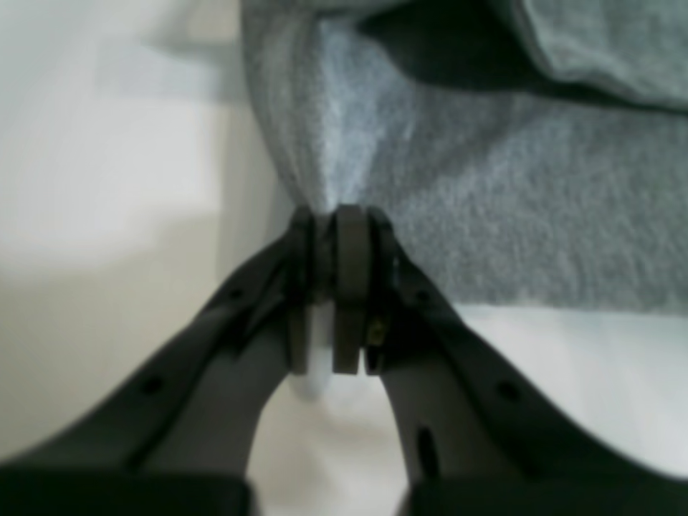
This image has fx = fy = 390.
Of point 231,132 and point 263,268, the camera is farther from point 231,132.
Measured from the camera, point 56,413 is 12.2 cm away.
In the real scene, point 263,268 and point 231,132 are separated by 6.9 cm, point to point.
From the viewpoint of this photo, point 466,128 is 14.3 cm away.
The 3D distance between point 56,413 and point 233,351 comes to 9.4 cm.
Weighing point 233,351 against point 426,70 for camera distance, the nearer is point 233,351.
The camera's distance to point 579,446 comes out to 5.3 cm.
